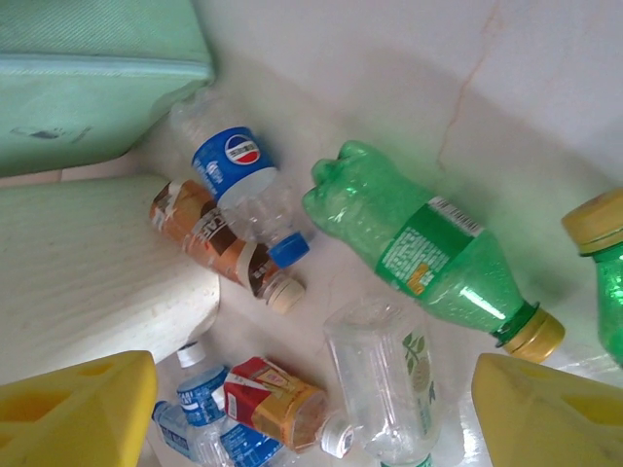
Which way must the camera pan, left or right, for the green soda bottle @ (419, 242) to arrive at the middle of the frame?
(A) right
(B) left
(A)
If the gripper swept sideways toward the green soda bottle @ (419, 242), which of its sides, right or left, would the gripper reach first, as seen from the camera?
(A) right
(B) left
(B)
If a left-to-right scan line sweeps across the photo, does it pass the gripper before or after the ridged yellow cap @ (594, 224)?
(A) before
(B) after
(A)
